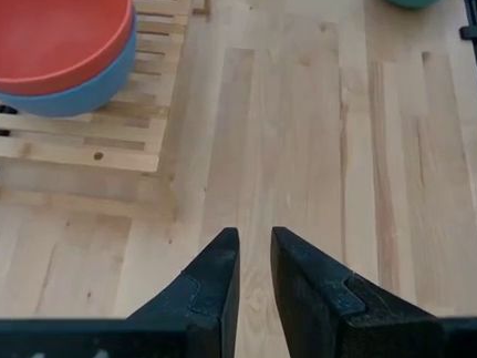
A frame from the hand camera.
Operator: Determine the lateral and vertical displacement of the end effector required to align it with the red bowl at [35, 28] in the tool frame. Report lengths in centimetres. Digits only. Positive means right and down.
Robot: -18.7, -7.6
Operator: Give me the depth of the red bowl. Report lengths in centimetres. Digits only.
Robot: 32.8
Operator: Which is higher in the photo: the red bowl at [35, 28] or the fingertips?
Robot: the red bowl at [35, 28]
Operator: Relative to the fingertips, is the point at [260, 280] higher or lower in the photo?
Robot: lower
